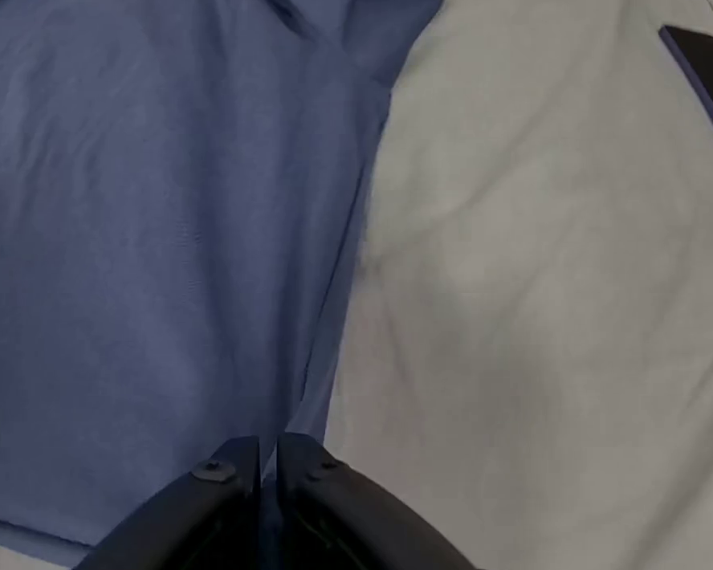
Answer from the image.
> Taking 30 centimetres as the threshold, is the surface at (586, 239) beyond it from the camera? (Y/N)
N.
